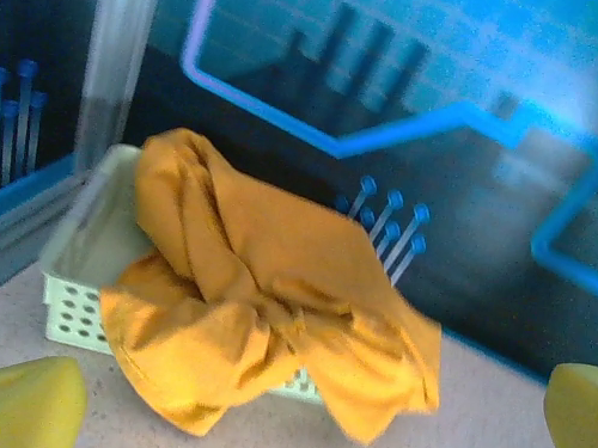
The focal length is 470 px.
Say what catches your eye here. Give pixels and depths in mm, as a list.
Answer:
- pale green lattice basket (74, 312): 362 mm
- t-shirt (261, 301): 397 mm

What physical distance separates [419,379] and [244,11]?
1.362ft

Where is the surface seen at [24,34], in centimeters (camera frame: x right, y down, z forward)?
(-24.9, -17.2, 41.9)

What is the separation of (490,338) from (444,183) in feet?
0.79

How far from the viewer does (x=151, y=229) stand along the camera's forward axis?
46.7 cm

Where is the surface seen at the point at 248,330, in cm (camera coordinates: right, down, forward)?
(-3.7, 7.8, 34.3)

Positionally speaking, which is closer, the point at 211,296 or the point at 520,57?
the point at 211,296

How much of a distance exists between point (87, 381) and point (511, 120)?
18.74 inches

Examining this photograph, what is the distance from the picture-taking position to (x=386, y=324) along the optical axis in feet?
1.27

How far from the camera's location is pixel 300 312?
37.7cm

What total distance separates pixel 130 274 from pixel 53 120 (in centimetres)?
21.1

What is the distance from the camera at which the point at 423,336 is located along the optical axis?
421 mm

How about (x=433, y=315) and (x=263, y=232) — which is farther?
(x=433, y=315)

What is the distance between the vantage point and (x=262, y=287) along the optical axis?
0.43 meters

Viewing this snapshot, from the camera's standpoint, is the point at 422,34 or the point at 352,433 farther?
the point at 422,34

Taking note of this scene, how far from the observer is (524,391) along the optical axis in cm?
57.8

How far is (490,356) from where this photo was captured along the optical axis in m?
0.62

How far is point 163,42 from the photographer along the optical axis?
54.4 cm
